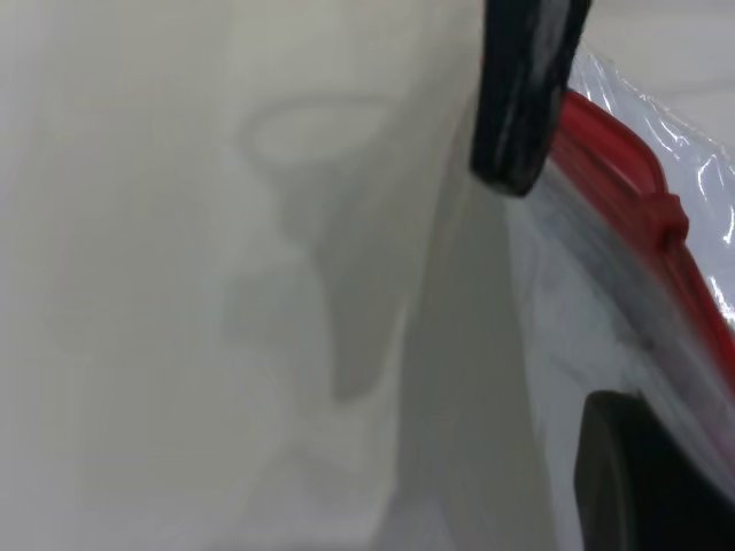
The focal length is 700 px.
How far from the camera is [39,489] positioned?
0.272m

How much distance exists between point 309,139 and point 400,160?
0.045 metres

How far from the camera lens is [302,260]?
0.317m

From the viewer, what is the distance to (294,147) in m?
0.338

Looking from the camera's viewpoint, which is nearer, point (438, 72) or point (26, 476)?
point (26, 476)

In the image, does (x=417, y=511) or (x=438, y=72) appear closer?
(x=417, y=511)

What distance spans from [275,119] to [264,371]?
0.126 metres

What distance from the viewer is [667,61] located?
372 millimetres

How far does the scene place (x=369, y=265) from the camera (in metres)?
0.318

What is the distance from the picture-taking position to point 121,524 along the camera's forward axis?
0.269 metres

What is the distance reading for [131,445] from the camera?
28.1cm

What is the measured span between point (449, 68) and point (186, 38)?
0.440 feet

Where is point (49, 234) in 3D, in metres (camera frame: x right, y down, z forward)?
(-0.143, -0.022, 0.312)

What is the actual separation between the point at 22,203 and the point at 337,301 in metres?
0.147

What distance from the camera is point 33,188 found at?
0.320 m

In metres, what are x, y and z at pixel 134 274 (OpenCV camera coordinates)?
(-0.105, -0.004, 0.308)

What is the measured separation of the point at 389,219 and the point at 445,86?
0.270 ft

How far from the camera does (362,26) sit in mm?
369

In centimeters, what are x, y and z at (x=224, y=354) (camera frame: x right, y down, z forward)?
(-6.4, 3.0, 29.8)

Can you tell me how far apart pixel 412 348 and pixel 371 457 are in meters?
0.050
